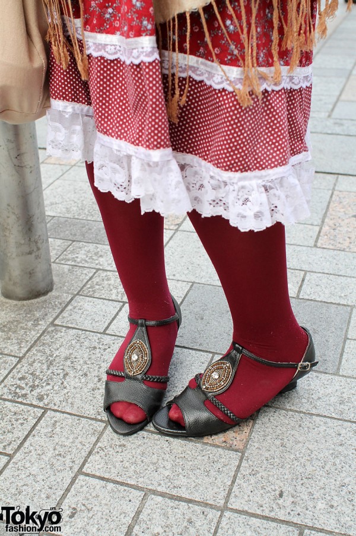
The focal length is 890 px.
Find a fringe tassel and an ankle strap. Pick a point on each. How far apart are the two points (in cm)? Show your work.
Fringe tassel: at (188, 49), depth: about 98.8 cm
Ankle strap: at (276, 364), depth: about 118.0 cm
Gap in the image plane: about 38.6 cm
Depth gap = 118.0 - 98.8 = 19.2 cm
Straight-line distance = sqrt(gap in the image plane^2 + depth gap^2) = sqrt(38.6^2 + 19.2^2) = 43.1 cm
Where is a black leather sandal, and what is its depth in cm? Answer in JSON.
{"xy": [217, 387], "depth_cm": 118.6}
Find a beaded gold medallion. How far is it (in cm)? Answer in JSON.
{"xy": [216, 376], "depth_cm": 119.0}
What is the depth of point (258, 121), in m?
0.999
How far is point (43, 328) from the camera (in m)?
1.414
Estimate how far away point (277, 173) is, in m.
1.003
